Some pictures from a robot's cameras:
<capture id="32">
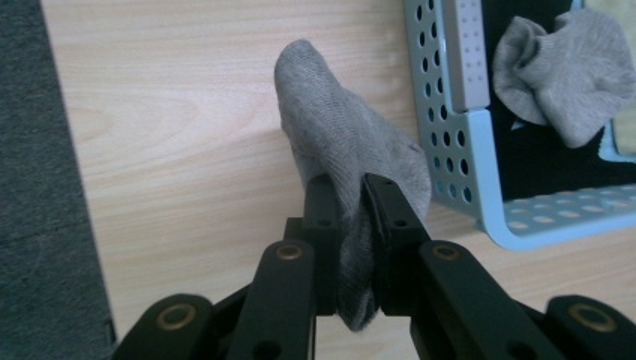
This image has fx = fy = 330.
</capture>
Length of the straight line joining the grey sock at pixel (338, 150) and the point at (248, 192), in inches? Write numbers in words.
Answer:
five inches
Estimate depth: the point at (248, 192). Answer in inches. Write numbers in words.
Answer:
eight inches
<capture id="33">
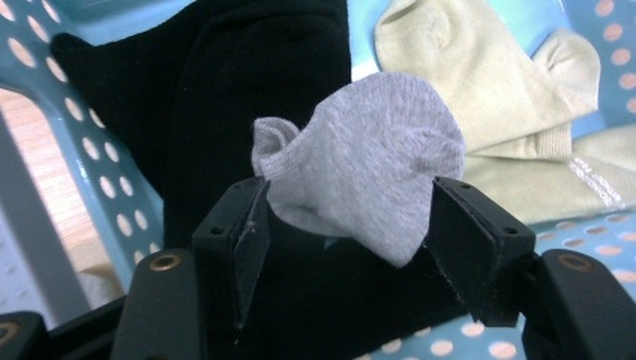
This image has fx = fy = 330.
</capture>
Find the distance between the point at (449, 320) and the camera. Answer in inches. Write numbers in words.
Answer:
five inches
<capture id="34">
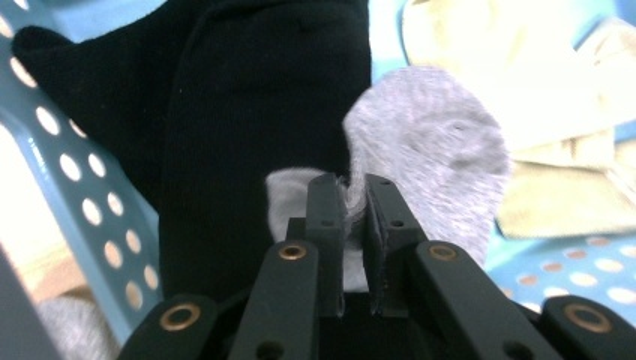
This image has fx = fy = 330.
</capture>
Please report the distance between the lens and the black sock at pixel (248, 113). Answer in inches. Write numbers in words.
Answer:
five inches
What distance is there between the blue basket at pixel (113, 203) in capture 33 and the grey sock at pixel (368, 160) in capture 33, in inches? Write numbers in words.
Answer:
four inches
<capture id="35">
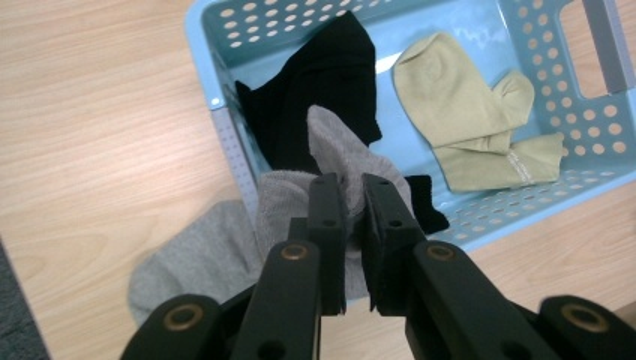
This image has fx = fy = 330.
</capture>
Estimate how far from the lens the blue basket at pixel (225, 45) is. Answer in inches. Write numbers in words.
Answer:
ten inches
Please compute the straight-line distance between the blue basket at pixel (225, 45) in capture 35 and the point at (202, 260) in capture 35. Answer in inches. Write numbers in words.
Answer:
seven inches
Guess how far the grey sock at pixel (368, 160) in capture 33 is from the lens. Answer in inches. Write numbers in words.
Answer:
five inches
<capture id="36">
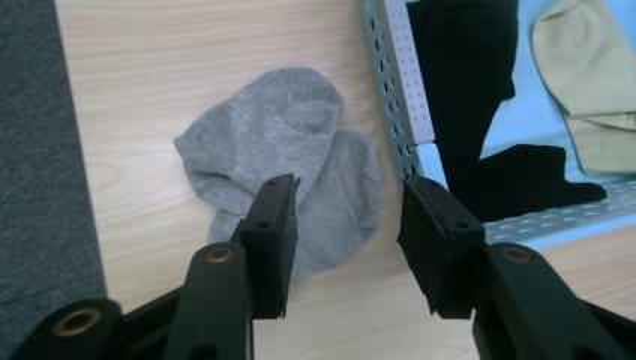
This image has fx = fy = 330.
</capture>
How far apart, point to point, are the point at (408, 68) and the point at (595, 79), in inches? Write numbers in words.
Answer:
eight inches
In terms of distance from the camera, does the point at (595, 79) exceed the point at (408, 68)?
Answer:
yes
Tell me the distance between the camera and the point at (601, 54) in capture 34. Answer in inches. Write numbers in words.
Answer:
six inches
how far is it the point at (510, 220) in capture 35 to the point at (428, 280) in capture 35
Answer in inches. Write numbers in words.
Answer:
eight inches
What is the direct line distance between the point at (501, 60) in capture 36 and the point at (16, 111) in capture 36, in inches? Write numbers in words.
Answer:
forty-two inches
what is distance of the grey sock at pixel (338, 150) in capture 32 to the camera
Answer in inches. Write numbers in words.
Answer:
four inches
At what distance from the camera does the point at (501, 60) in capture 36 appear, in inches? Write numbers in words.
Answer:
ten inches
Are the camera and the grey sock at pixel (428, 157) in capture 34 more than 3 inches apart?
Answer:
yes
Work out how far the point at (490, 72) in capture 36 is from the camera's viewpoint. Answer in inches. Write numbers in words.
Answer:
ten inches
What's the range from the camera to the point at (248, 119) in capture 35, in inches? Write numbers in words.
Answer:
ten inches
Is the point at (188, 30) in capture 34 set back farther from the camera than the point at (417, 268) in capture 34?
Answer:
yes
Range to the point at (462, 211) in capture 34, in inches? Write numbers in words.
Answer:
five inches
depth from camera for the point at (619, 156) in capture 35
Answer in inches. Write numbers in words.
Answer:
ten inches
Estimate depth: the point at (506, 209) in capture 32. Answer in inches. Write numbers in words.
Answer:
seven inches
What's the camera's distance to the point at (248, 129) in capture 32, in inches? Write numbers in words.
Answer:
eight inches
